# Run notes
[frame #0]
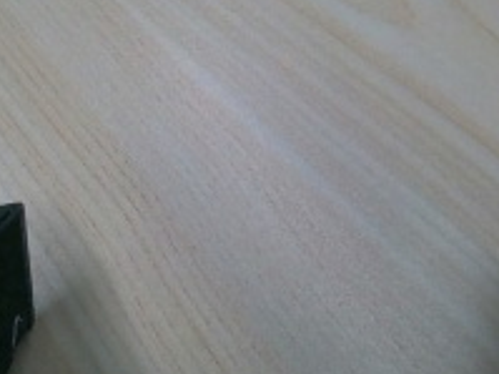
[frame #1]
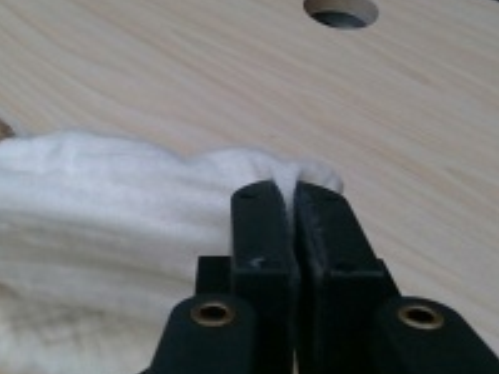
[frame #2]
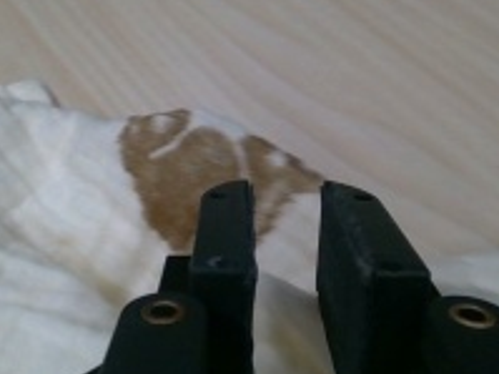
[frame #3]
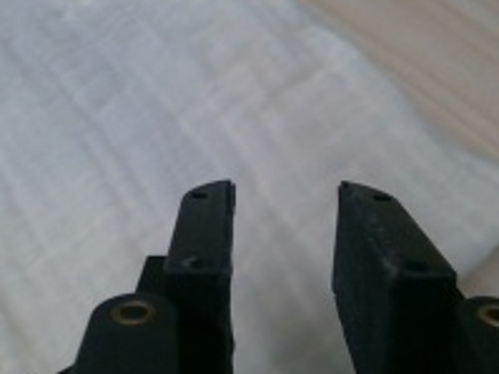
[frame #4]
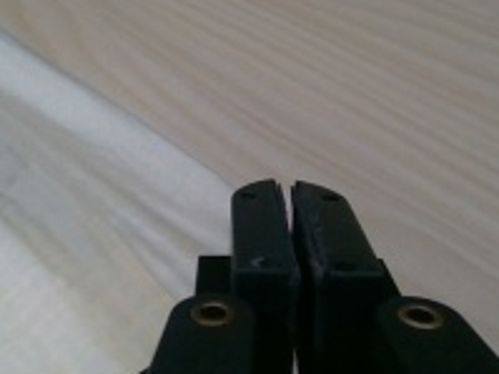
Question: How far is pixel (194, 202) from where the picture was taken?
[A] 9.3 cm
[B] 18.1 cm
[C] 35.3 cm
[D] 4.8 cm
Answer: B

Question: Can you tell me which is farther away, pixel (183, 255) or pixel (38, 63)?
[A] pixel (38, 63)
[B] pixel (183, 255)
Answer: A

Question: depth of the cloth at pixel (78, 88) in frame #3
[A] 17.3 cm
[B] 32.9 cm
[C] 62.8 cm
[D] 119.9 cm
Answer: A

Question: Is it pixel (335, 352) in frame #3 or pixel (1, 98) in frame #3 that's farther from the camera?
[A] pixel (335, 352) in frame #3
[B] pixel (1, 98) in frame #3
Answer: B

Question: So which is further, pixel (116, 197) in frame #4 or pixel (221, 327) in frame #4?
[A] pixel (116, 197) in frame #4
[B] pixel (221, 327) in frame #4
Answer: A

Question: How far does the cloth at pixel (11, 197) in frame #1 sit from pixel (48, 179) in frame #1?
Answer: 1.0 cm

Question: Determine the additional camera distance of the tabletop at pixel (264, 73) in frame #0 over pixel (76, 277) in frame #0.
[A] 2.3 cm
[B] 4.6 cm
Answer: A

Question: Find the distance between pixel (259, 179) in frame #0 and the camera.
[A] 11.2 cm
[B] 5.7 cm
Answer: A

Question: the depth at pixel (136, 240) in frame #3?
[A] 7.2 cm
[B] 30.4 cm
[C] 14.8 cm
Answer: C

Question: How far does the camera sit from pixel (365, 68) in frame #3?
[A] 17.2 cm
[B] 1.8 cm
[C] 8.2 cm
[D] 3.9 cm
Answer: A

